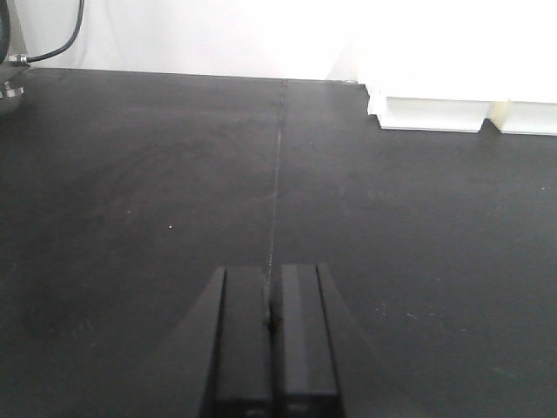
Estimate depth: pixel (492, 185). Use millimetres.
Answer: 470
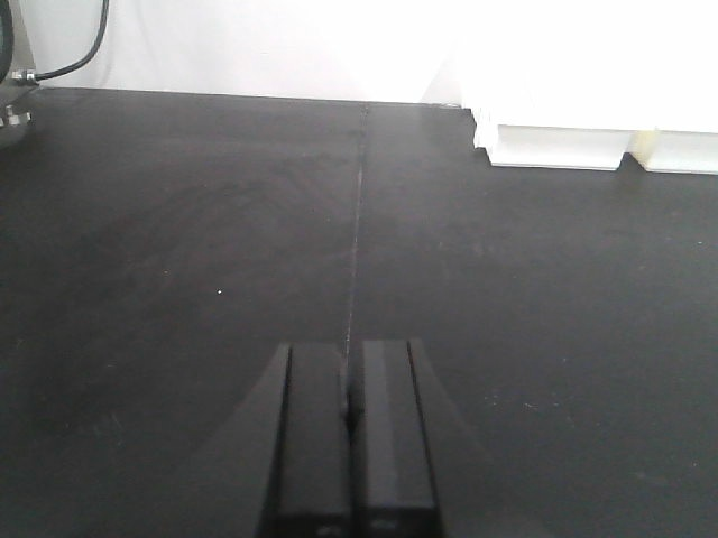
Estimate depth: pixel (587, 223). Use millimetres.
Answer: 490
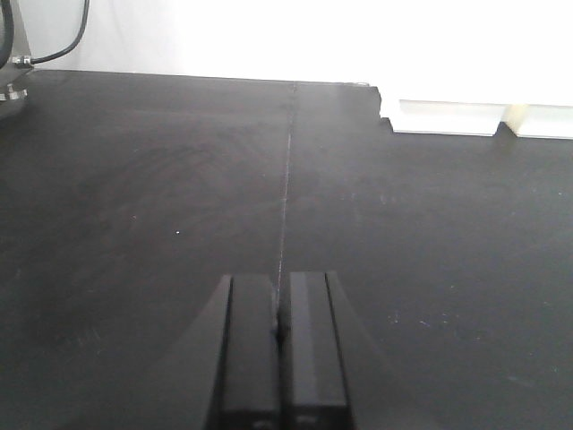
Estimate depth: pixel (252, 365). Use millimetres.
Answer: 82
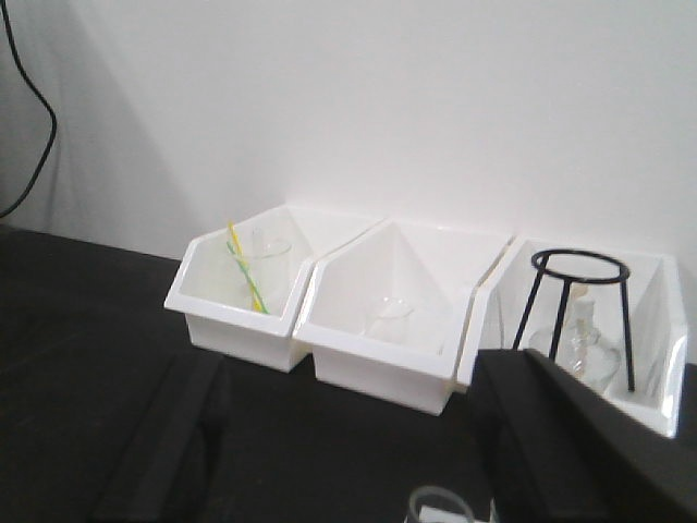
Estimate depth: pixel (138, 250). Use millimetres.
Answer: 906
